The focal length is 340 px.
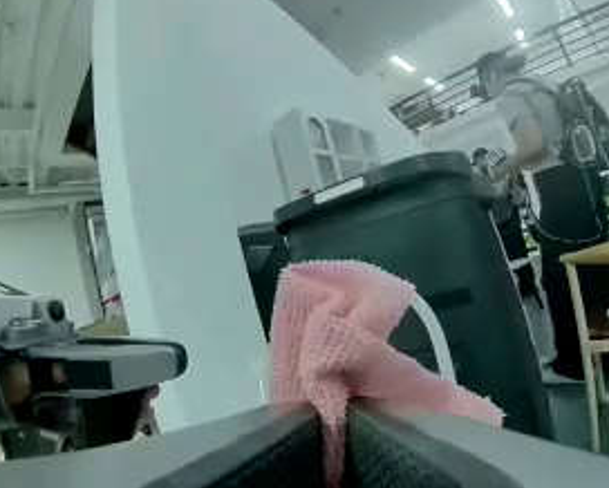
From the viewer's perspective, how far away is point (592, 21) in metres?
3.279

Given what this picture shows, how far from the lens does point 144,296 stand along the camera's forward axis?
652 millimetres

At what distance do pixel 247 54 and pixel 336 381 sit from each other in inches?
106.50

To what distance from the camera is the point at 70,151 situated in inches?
100.54

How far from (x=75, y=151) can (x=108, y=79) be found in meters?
2.405

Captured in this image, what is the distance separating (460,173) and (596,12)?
5.625m

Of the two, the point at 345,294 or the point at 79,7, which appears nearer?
the point at 345,294

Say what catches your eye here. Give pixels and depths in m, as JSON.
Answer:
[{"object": "scrubber", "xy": [341, 330], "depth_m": 0.105}]

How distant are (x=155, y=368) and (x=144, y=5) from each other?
96.1cm

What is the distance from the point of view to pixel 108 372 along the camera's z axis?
0.197 m

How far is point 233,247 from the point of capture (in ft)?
2.625

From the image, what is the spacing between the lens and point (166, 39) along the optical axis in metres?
0.788

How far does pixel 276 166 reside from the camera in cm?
218.3

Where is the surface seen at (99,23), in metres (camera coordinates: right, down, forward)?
(-0.585, -0.600, 0.774)

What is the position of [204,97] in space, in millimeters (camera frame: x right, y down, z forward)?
(-267, -381, 835)

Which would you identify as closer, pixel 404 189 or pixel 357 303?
pixel 357 303

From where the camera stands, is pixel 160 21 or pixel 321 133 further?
pixel 321 133

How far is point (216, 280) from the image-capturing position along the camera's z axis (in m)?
0.745
